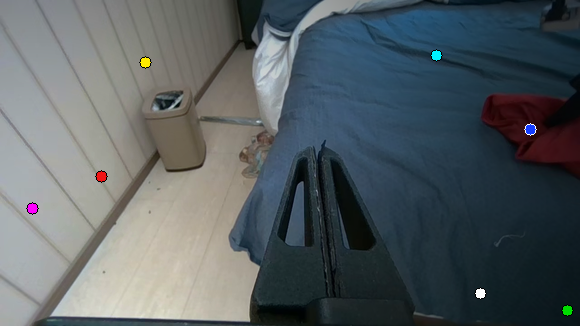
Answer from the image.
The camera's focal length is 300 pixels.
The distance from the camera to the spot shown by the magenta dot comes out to 67.4 cm.
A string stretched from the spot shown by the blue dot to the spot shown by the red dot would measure 99.0 cm.
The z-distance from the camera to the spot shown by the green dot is 34.0 cm.
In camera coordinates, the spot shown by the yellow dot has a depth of 103.8 cm.
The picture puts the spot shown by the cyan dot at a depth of 58.3 cm.
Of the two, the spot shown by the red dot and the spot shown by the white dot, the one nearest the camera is the spot shown by the white dot.
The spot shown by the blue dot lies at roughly 37.1 cm from the camera.
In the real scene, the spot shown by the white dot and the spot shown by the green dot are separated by 9.1 cm, point to point.
